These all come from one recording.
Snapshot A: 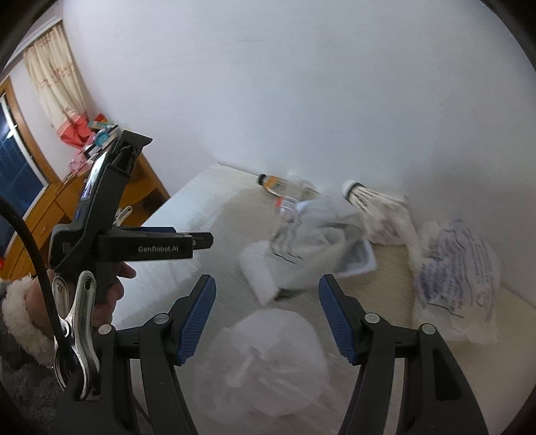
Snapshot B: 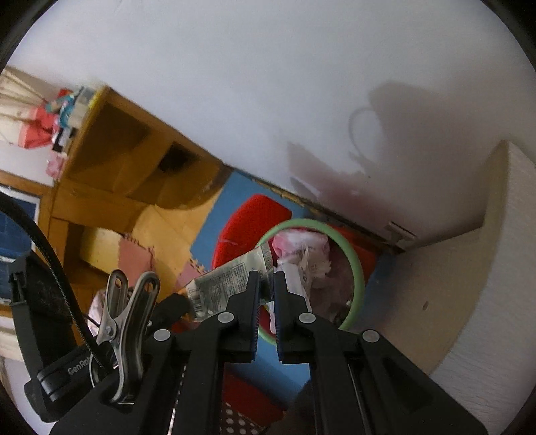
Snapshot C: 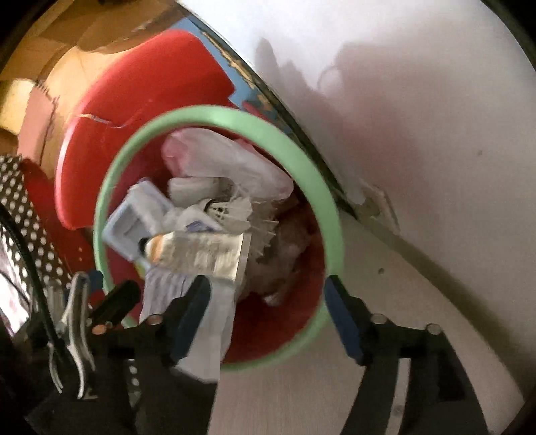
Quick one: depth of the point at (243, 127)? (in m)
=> 0.141
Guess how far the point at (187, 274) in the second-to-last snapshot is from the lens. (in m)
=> 1.225
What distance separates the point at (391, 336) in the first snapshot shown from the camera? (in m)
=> 0.061
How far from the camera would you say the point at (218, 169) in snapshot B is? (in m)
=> 1.098
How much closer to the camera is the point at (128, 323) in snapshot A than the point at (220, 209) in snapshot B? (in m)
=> 0.933
